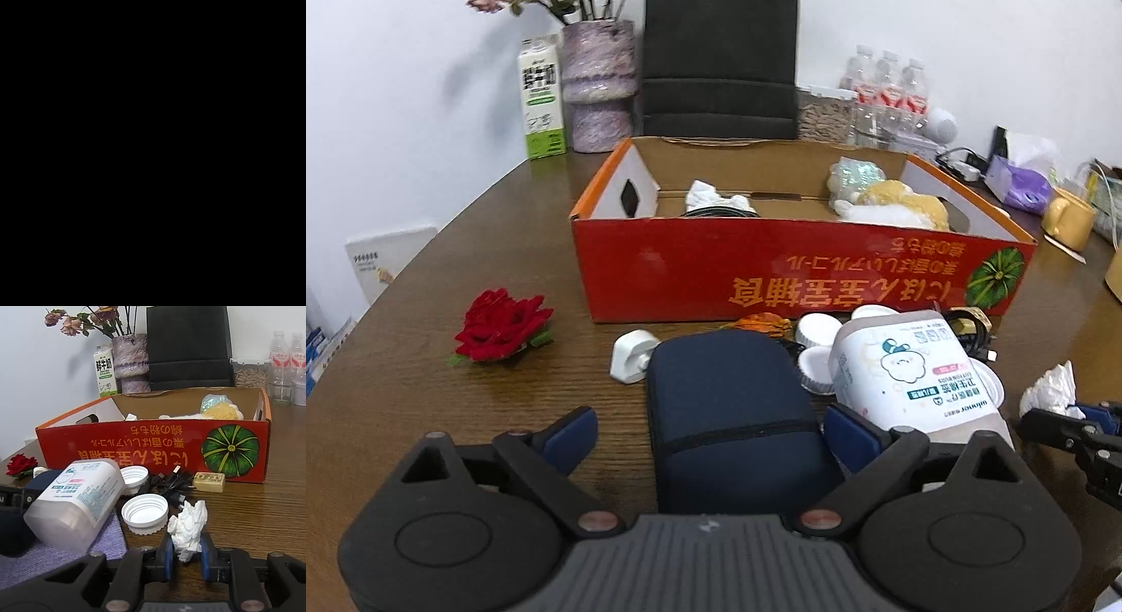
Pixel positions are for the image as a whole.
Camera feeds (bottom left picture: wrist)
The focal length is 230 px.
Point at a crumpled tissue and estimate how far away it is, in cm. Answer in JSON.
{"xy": [188, 529], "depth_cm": 13.1}
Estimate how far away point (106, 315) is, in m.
0.509
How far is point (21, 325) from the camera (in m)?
0.742
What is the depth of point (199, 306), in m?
0.507
